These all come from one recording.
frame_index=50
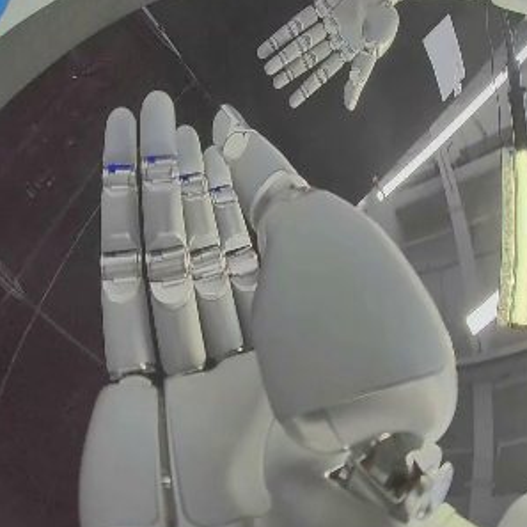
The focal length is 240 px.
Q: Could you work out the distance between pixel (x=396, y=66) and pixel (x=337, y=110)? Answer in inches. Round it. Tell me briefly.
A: Straight line: 14 inches.
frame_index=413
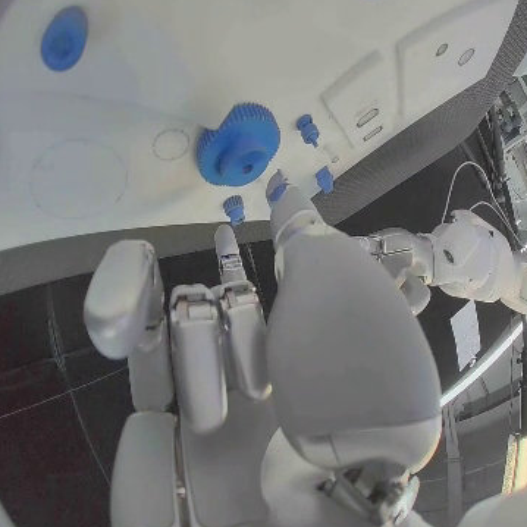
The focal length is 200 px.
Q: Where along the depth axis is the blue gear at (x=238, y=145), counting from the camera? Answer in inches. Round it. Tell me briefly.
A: Looks like 5 inches.
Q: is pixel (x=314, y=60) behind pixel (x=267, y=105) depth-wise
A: No.
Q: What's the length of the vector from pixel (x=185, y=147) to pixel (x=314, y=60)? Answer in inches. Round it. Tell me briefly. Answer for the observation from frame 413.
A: 4 inches or so.
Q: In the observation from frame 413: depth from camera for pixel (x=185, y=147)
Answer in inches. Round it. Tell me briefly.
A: Somewhere near 5 inches.
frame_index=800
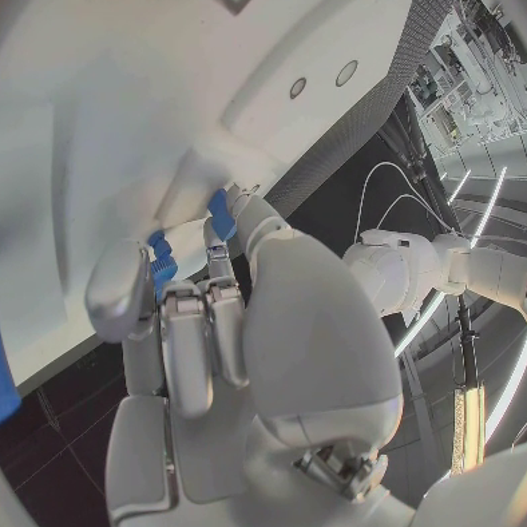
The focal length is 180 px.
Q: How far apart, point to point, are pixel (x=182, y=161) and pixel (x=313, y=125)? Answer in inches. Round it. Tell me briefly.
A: Looks like 5 inches.
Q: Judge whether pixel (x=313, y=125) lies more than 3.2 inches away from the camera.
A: Yes.
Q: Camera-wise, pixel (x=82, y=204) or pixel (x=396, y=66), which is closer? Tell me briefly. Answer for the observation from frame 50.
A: Pixel (x=82, y=204), I think.
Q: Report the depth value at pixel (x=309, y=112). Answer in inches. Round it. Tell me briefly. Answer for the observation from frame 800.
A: Approximately 5 inches.
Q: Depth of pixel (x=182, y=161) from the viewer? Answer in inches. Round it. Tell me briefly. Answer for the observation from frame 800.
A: About 3 inches from the camera.
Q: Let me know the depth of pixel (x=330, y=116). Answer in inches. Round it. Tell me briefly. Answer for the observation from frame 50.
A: 39 inches from the camera.
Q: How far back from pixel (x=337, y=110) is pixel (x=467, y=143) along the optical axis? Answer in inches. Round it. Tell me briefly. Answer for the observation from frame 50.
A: 57 inches.
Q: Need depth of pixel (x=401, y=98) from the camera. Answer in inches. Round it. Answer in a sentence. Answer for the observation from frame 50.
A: I'd say 37 inches.
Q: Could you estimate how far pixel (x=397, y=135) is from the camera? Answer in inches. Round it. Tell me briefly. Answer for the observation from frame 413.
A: Estimated at 9 inches.
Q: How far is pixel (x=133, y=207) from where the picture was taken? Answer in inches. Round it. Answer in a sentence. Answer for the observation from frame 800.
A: I'd estimate 3 inches.
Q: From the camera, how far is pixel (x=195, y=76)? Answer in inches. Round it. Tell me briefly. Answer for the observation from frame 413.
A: 3 inches from the camera.
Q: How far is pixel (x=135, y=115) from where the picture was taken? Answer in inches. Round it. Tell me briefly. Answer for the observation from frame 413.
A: Maybe 3 inches.
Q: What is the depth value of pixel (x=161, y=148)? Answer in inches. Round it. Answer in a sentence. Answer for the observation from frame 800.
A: Pixel (x=161, y=148) sits about 3 inches away.
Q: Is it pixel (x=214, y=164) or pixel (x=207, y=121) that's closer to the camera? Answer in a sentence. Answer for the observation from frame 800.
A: That's pixel (x=207, y=121).
